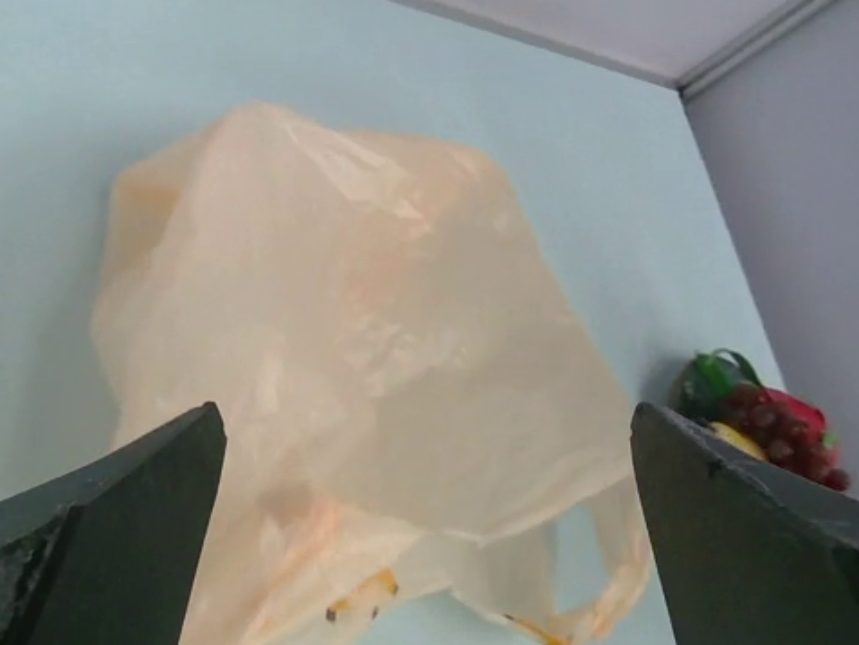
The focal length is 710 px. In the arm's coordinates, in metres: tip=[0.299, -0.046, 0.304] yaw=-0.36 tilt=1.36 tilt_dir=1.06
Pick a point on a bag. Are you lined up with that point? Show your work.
Bag: pixel (348, 289)
Going straight down, the gripper lands at: (107, 567)
Gap right in the image ~ 0.091 m
Gap up in the image ~ 0.158 m
Image right, in the arm's axes = (cos(yaw), sin(yaw)) = (cos(-0.36), sin(-0.36)) = (0.936, -0.352)
Image up, in the arm's axes = (-sin(yaw), cos(yaw)) = (0.352, 0.936)
Move = gap right * image right + gap up * image up = 0.091 * (0.936, -0.352) + 0.158 * (0.352, 0.936) = (0.141, 0.116) m
Goal = tip + move = (0.299, -0.046) + (0.141, 0.116) = (0.440, 0.070) m
Distance to move = sqrt(0.141**2 + 0.116**2) = 0.183 m
Lined up (within 0.02 m)? 0.183 >= 0.02, so no
